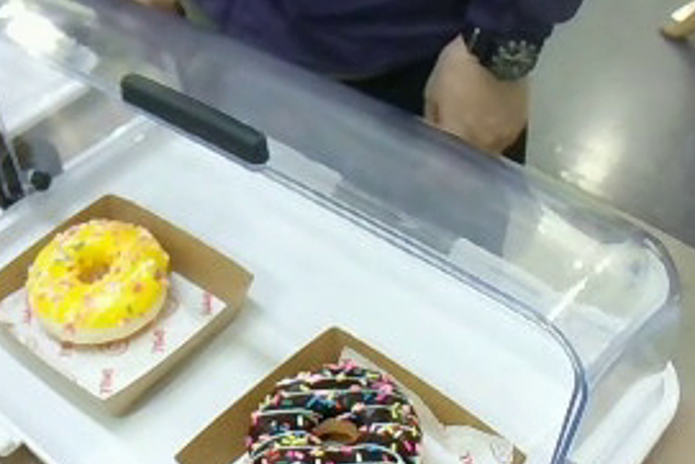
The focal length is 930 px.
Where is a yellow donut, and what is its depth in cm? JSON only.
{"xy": [96, 283], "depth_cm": 58.1}
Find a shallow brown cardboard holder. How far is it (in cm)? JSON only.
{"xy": [198, 262], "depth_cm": 59.4}
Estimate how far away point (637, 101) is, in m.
2.12
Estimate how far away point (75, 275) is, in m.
0.59
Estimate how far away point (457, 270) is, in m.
0.36
